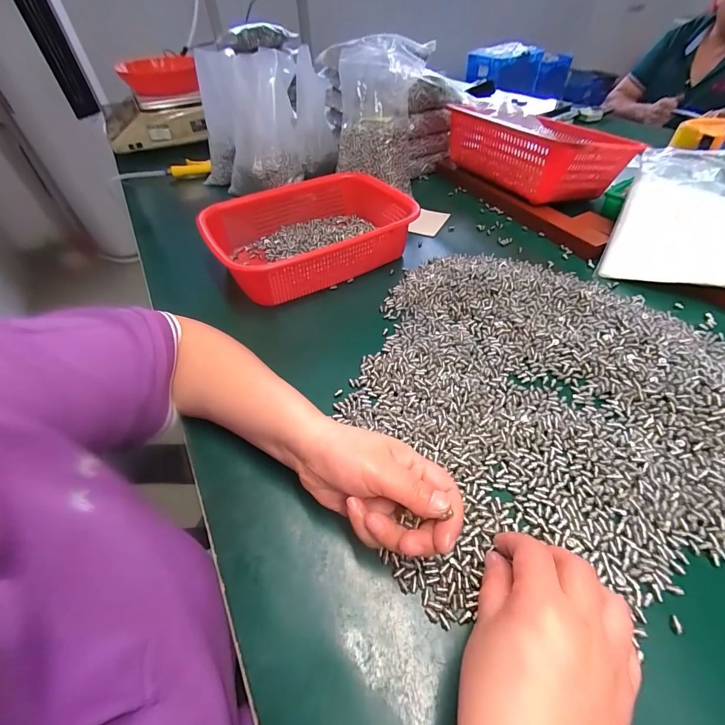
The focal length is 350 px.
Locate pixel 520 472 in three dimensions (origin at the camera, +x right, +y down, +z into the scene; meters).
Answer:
(0.135, 0.094, 0.296)

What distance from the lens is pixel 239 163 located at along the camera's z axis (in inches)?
26.50

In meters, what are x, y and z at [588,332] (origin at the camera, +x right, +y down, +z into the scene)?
(0.256, -0.034, 0.392)

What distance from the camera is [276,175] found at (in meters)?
0.671

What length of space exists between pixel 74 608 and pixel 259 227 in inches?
20.95

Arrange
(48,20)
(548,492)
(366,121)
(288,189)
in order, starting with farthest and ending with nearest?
(48,20)
(366,121)
(288,189)
(548,492)

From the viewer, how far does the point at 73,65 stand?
5.556 ft

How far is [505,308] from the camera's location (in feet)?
1.400

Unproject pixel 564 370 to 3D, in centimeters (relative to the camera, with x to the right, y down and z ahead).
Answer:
(21.7, 0.9, 37.2)

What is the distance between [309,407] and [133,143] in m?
1.026

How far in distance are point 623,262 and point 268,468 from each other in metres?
0.525

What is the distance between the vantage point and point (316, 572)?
25.3cm

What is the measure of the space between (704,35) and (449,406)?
192.2 cm

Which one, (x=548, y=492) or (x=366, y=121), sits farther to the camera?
(x=366, y=121)

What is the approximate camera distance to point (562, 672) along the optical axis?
0.160 m

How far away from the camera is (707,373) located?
1.083ft

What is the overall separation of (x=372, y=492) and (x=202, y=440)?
0.610ft

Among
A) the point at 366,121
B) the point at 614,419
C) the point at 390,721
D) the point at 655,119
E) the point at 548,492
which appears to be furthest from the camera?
the point at 655,119

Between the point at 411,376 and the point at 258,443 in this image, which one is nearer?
the point at 258,443

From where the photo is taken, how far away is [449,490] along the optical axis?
9.17 inches

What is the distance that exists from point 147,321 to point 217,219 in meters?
0.292

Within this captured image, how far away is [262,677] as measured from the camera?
0.215 meters

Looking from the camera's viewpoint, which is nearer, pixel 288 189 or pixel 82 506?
pixel 82 506
